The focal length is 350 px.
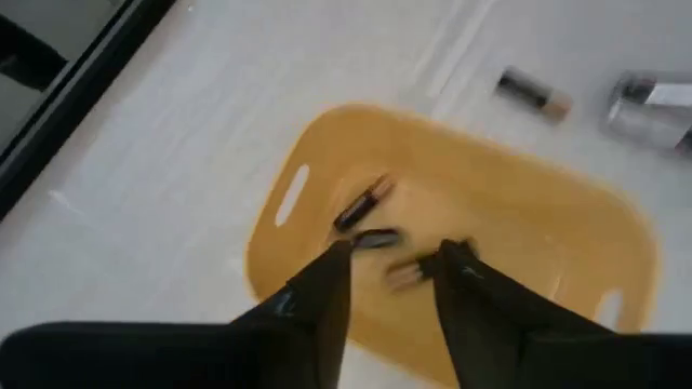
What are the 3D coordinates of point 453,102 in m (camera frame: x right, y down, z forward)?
(0.066, -0.060, 0.220)

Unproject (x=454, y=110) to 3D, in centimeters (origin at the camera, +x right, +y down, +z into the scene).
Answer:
(6.6, -5.5, 21.8)

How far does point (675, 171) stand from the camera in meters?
0.19

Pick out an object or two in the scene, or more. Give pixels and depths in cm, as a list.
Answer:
- yellow bin (325, 162): 18.0 cm

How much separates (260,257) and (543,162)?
0.17m

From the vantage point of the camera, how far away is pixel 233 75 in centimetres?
25.1

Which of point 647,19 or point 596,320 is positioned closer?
point 596,320

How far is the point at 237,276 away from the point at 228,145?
0.09m

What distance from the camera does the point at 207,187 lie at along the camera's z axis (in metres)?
0.23

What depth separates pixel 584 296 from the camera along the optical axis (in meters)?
0.18

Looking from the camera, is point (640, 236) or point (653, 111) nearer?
point (640, 236)

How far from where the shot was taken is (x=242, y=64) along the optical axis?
0.826 feet

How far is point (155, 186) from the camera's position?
0.24 metres

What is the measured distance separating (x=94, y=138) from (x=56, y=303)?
0.12 metres

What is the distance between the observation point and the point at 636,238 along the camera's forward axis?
13.8 cm

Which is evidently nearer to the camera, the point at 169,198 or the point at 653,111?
the point at 653,111

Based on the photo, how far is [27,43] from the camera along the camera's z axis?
0.28 m
